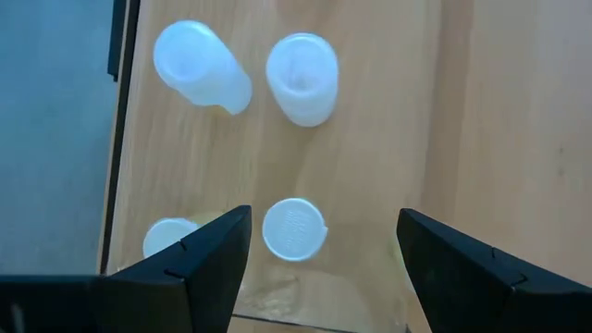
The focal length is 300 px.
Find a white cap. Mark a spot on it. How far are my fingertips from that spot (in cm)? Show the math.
Where the fingertips would meet: pixel (326, 221), depth ≈ 11.0 cm
White cap: pixel (294, 229), depth ≈ 12.8 cm
Forward = object depth − fingertip depth = 12.8 − 11.0 = 1.8 cm
Right of the fingertips ≈ -1.2 cm
Down from the fingertips ≈ 0.7 cm
Total distance = √(forward² + right² + down²) = √(1.8² + (-1.2)² + 0.7²) = 2.3 cm
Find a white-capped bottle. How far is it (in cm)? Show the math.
Position in the image: (200, 70)
Opposite edges: (180, 93), (226, 47)
Size in the image = √((226 − 180)² + (93 − 47)²) = 65 px
Actual size ≈ 3.1 cm
Depth = focal length × actual size ÷ size in the image = 300 × 3.1 ÷ 65 = 14.3 cm
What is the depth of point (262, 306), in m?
0.19
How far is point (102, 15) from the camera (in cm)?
113.7
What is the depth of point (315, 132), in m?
0.19
